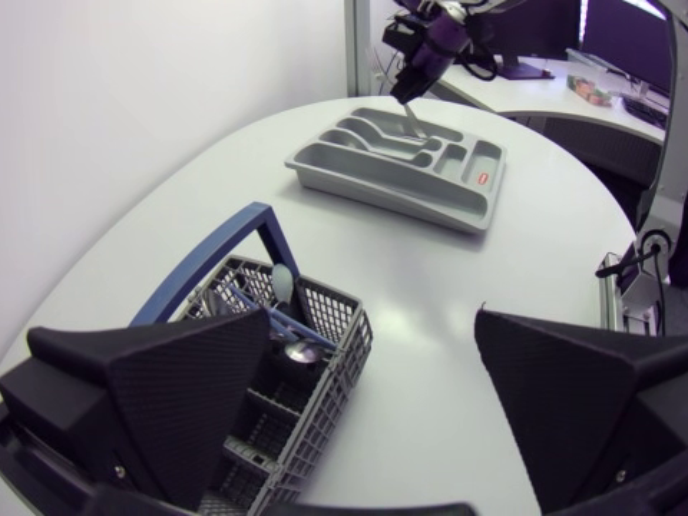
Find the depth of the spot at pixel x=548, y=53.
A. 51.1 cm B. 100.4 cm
B
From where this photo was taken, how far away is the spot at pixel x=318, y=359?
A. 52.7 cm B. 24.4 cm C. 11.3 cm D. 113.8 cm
B
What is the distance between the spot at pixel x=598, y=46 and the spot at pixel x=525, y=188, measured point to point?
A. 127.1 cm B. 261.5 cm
A
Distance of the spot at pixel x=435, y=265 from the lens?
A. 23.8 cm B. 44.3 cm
B
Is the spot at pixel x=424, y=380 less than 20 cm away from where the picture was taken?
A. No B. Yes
A
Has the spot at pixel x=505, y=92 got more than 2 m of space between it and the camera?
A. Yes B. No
B
